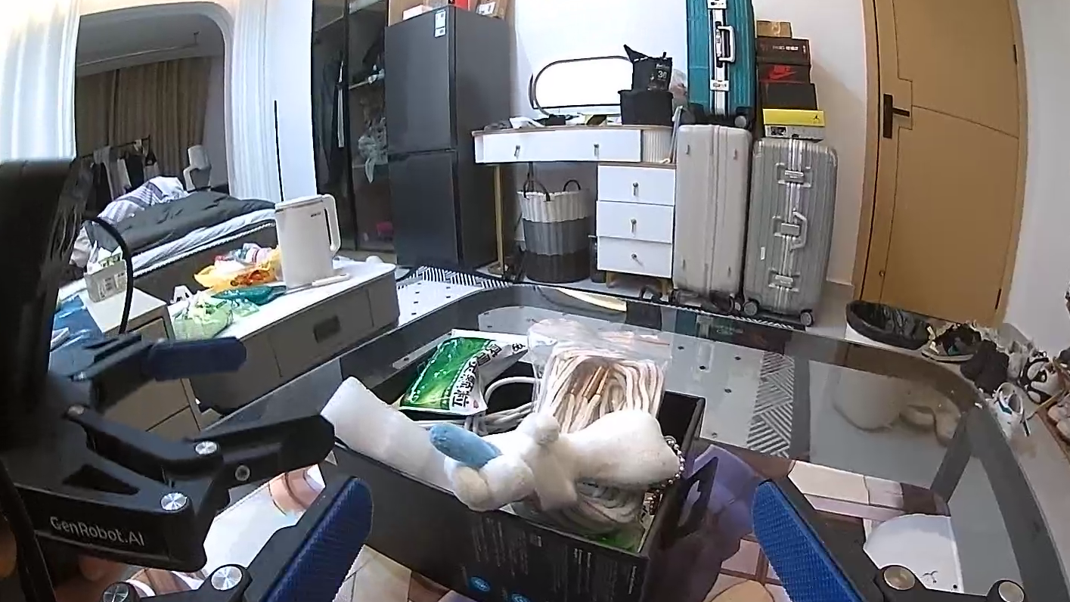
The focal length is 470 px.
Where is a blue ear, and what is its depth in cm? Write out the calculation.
Position in the image: (463, 446)
Opposite edges: (430, 428), (489, 460)
Size in the image = √((489 − 430)² + (460 − 428)²) = 67 px
Actual size ≈ 2.2 cm
Distance = focal length × actual size ÷ size in the image = 470 × 2.2 ÷ 67 = 15.4 cm
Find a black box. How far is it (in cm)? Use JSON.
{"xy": [773, 94], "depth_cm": 151.9}
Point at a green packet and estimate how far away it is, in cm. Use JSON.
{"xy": [466, 361], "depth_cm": 25.7}
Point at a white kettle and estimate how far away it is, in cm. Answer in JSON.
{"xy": [307, 224], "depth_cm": 99.0}
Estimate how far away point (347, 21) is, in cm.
212.2
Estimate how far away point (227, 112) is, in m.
2.434
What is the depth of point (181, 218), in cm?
142.2
